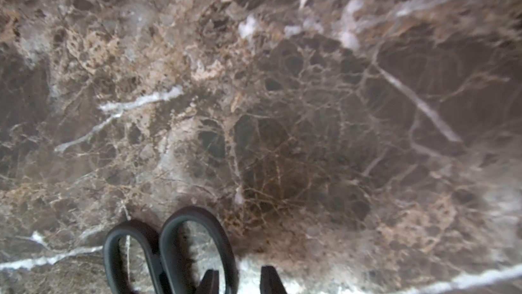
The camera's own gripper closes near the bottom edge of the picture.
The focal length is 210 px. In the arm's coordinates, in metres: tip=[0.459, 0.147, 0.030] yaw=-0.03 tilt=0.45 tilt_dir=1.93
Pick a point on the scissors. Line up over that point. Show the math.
Scissors: at (175, 292)
Going straight down, the gripper lands at: (241, 266)
Gap right in the picture ~ -0.034 m
Gap up in the picture ~ -0.015 m
Picture right, in the arm's axes = (cos(yaw), sin(yaw)) = (cos(-0.03), sin(-0.03)) = (1.000, -0.030)
Picture up, in the arm's axes = (-sin(yaw), cos(yaw)) = (0.030, 1.000)
Move = gap right * picture right + gap up * picture up = -0.034 * (1.000, -0.030) + (-0.015) * (0.030, 1.000) = (-0.034, -0.014) m
Goal = tip + move = (0.459, 0.147) + (-0.034, -0.014) = (0.425, 0.133) m
Length of the move = sqrt((-0.034)**2 + (-0.014)**2) = 0.037 m
Lined up before the move (within 0.02 m)? 0.037 >= 0.02, so no
